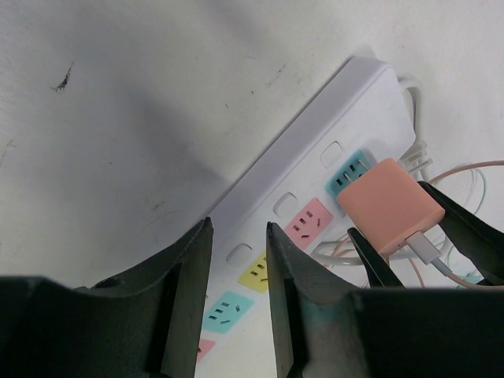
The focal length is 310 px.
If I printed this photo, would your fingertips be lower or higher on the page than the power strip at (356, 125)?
lower
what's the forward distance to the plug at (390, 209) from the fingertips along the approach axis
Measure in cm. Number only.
2.0
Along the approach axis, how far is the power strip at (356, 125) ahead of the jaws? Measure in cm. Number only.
6.7
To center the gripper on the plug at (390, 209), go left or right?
right
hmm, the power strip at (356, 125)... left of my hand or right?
right
